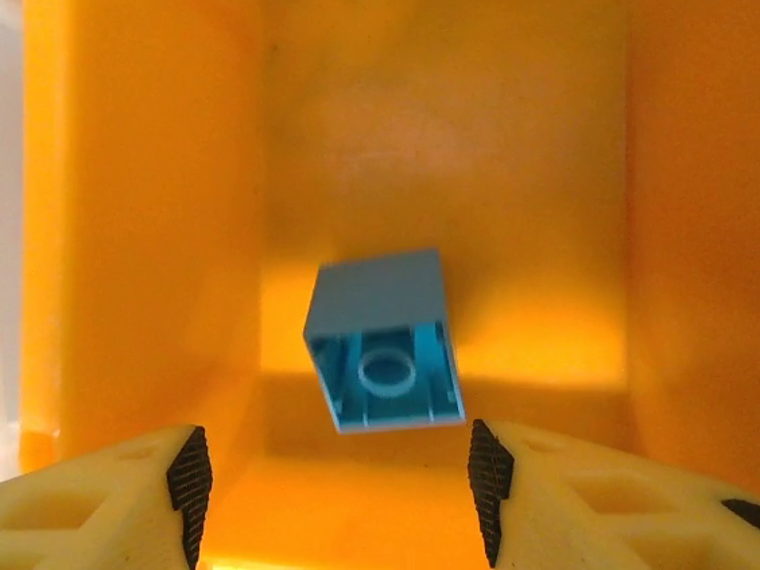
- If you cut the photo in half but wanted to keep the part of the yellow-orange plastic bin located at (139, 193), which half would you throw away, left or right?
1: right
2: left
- 1: right
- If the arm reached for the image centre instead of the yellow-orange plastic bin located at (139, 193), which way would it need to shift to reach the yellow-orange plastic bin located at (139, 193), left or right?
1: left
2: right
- 1: left
